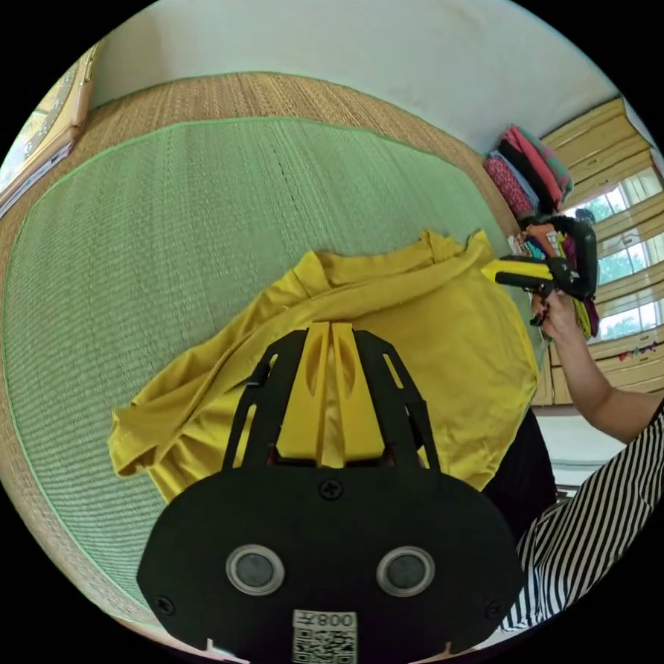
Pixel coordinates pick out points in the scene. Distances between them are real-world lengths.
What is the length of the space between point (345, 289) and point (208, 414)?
0.176m

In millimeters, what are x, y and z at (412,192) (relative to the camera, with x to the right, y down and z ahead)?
(150, -261, 325)

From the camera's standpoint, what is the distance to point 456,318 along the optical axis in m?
0.291

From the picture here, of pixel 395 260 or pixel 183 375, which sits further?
pixel 395 260

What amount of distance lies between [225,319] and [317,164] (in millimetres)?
253

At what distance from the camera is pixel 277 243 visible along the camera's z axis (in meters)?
0.205

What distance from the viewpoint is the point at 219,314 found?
17.3 cm

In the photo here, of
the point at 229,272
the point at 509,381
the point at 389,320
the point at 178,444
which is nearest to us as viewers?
the point at 178,444

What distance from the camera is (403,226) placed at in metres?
0.292

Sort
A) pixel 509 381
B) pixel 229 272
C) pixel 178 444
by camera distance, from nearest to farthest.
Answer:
pixel 178 444 < pixel 229 272 < pixel 509 381

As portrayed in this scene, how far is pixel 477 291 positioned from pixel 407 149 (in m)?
0.375

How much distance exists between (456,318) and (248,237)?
305mm

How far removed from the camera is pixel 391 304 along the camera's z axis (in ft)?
0.799

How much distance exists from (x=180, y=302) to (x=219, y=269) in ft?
0.156

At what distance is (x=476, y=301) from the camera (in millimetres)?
327

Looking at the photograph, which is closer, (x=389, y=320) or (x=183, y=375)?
(x=183, y=375)

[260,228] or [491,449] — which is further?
[491,449]

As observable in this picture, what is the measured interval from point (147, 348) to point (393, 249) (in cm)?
30.8

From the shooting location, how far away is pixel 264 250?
7.82 inches

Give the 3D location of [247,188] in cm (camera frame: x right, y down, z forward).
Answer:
(-9.8, -16.6, 19.8)

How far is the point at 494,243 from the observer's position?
1.531 ft

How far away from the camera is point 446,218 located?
35.8 centimetres

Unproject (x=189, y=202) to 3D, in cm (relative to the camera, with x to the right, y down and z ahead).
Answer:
(-15.4, -14.0, 16.9)
